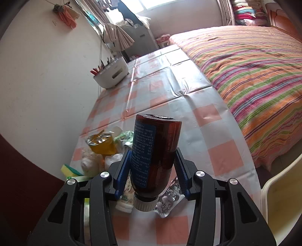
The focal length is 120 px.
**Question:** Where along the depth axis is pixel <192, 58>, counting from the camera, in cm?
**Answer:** 48.6 cm.

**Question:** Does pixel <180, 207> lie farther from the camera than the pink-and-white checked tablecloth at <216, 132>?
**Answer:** No.

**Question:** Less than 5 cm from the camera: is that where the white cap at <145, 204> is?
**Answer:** No.

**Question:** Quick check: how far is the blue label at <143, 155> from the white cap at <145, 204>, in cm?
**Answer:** 6.0 cm.

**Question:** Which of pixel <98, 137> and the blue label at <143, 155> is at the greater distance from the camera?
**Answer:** Pixel <98, 137>.

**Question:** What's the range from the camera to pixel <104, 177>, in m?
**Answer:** 0.070 m.

